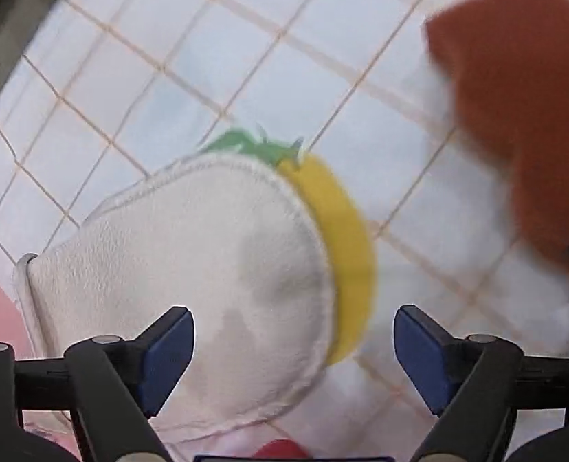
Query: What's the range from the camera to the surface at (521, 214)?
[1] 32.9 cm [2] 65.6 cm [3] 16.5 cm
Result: 3
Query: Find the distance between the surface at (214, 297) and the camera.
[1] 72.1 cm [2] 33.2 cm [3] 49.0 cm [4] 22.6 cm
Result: 4
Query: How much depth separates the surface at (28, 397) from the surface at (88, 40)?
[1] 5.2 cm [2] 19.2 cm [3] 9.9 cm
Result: 2
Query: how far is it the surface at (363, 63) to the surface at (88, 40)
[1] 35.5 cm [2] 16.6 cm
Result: 2
